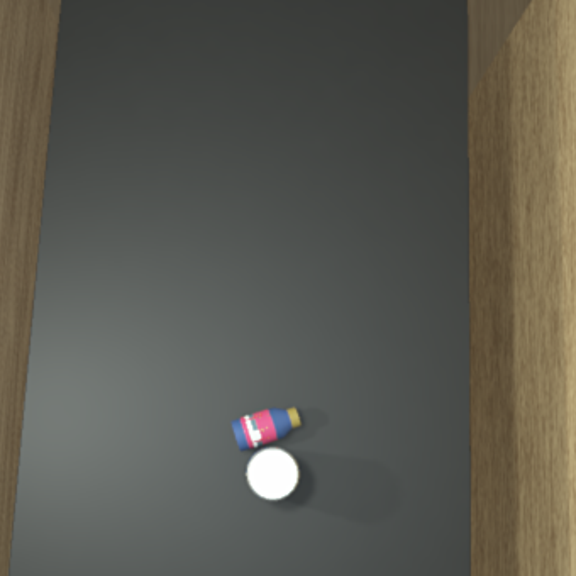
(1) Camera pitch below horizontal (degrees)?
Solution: 77
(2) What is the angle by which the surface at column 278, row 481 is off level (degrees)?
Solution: 0
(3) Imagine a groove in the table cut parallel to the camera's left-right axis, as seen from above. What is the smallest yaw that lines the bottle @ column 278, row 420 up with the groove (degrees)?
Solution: 19
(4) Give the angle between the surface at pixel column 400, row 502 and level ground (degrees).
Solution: 0
